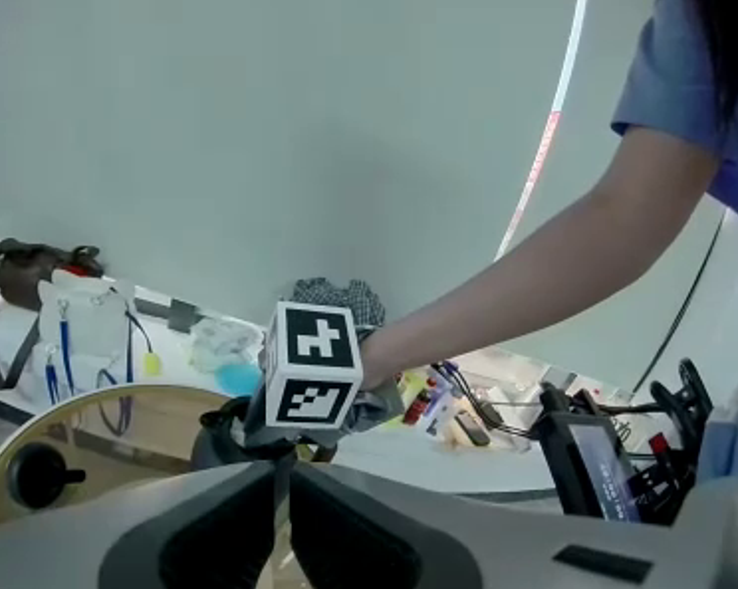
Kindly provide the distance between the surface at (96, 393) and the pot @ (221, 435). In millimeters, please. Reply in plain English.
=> As the crow flies, the surface at (96, 393) to the pot @ (221, 435) is 370 mm.
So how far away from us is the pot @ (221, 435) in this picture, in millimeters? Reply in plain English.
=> Relative to the camera, the pot @ (221, 435) sits at a depth of 283 mm.
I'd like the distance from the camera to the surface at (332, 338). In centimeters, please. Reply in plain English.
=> The surface at (332, 338) appears at a camera distance of 23.3 cm.
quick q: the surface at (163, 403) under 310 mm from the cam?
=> no
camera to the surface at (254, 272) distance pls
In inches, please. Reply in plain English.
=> The surface at (254, 272) lies at roughly 29.1 in from the camera.
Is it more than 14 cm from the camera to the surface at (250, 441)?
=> yes
